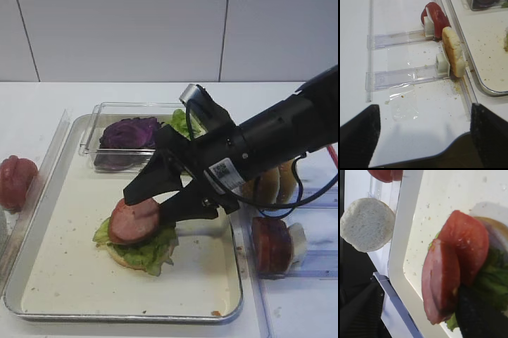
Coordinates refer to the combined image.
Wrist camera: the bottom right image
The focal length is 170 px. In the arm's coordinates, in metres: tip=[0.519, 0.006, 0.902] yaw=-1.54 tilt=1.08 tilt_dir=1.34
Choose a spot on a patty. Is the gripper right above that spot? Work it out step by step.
Patty: at (440, 279)
Where the gripper would land: (428, 293)
Gap right in the image ≈ 0.013 m
Gap up in the image ≈ 0.016 m
Image right, in the arm's axes = (cos(yaw), sin(yaw)) = (cos(-1.54), sin(-1.54)) = (0.031, -1.000)
Image up, in the arm's axes = (-sin(yaw), cos(yaw)) = (1.000, 0.031)
Move = gap right × image right + gap up × image up = 0.013 × (0.031, -1.000) + 0.016 × (1.000, 0.031) = (0.016, -0.013) m
Target = tip + move = (0.519, 0.006) + (0.016, -0.013) = (0.535, -0.007) m
Length of the move = √(0.016² + (-0.013)²) = 0.021 m
Lined up (within 0.02 m)? 0.021 ≥ 0.02, so no
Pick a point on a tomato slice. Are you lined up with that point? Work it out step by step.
Tomato slice: at (470, 240)
Where the gripper would land: (428, 293)
Gap right in the image ≈ 0.007 m
Gap up in the image ≈ 0.038 m
Image right, in the arm's axes = (cos(yaw), sin(yaw)) = (cos(-1.54), sin(-1.54)) = (0.031, -1.000)
Image up, in the arm's axes = (-sin(yaw), cos(yaw)) = (1.000, 0.031)
Move = gap right × image right + gap up × image up = 0.007 × (0.031, -1.000) + 0.038 × (1.000, 0.031) = (0.038, -0.006) m
Target = tip + move = (0.519, 0.006) + (0.038, -0.006) = (0.557, 0.000) m
Length of the move = √(0.038² + (-0.006)²) = 0.038 m
Lined up (within 0.02 m)? 0.038 ≥ 0.02, so no
